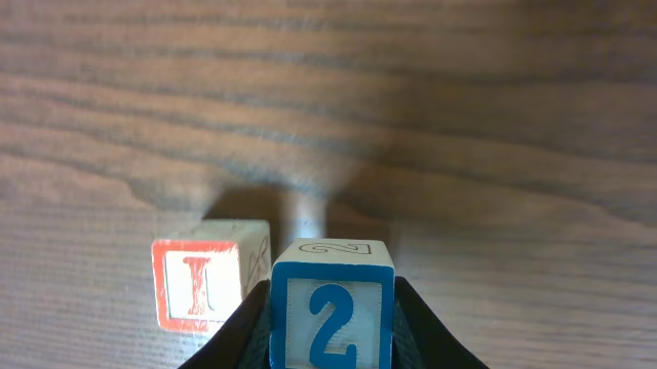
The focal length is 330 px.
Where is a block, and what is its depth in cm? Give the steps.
Location: (332, 273)
Endpoints: (271, 303), (393, 303)
Size in pixels = 393 − 271 = 122 px
Real size ≈ 2.9 cm
Distance = focal length × real size / size in pixels = 330 × 2.9 / 122 = 7.8 cm
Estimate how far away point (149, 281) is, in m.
0.142
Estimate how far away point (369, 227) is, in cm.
12.4
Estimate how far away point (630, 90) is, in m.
0.106
